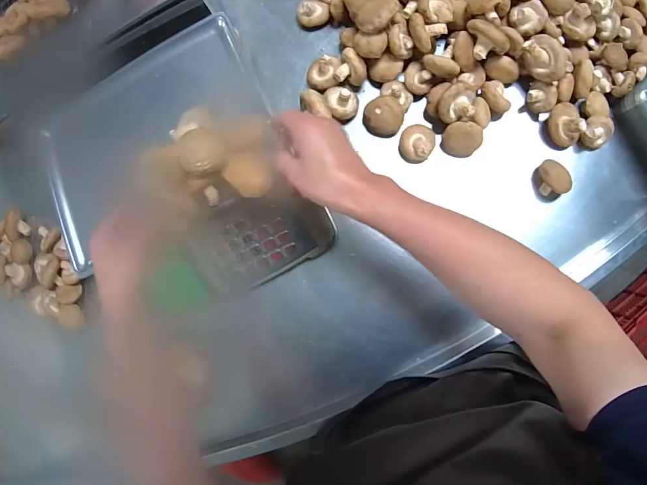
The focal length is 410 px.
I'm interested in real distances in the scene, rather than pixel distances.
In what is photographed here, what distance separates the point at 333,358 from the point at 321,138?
0.328 meters

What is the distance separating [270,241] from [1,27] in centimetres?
52.2

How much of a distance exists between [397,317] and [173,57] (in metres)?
0.465

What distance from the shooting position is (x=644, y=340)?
1.229 metres

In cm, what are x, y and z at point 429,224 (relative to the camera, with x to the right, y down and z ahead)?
(9.1, -1.5, 34.1)

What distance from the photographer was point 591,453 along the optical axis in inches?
7.58

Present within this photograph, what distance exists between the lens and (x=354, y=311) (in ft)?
1.781

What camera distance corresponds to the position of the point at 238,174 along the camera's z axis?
404mm

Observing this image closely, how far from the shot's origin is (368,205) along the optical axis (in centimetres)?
34.7

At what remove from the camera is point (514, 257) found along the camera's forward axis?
1.040 ft

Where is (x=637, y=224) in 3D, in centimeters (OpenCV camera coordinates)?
(50.5, -0.8, 51.0)

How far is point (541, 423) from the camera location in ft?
0.870

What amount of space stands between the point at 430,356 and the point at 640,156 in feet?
1.481

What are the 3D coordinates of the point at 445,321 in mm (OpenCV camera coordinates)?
(168, 114, 541)

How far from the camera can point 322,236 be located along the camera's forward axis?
0.522 meters

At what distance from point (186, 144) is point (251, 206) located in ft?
0.432

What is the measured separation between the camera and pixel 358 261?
0.544 meters
